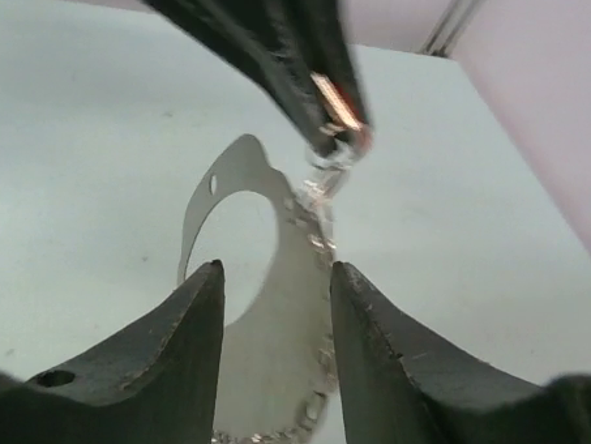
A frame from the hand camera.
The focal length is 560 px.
### How far away does the spot at [401, 338] sit from the point where this was shot?
a. 9 centimeters b. 17 centimeters
a

### Depth reading at the spot at [372, 253]?
a. 25 centimeters b. 53 centimeters c. 113 centimeters
b

### Depth estimate for the spot at [318, 58], please.
a. 14 centimeters b. 29 centimeters
a

### what is distance of the spot at [26, 264] to the camera
a. 121 centimeters b. 22 centimeters c. 39 centimeters d. 69 centimeters
c

### Let me know the depth of the spot at [428, 129].
a. 100 centimeters b. 70 centimeters
b

### Compute the depth of the spot at [151, 110] in camera coordinates.
a. 54 centimeters b. 28 centimeters
a

